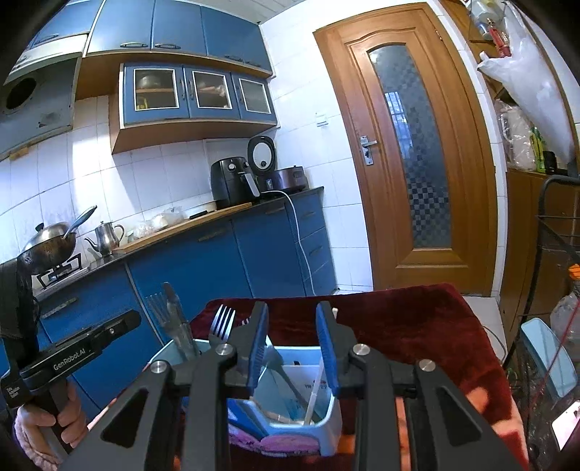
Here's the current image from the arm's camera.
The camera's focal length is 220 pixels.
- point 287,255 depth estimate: 48 inches
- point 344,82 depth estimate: 41 inches
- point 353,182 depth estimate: 52 inches
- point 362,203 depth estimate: 52 inches
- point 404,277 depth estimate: 51 inches
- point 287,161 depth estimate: 61 inches
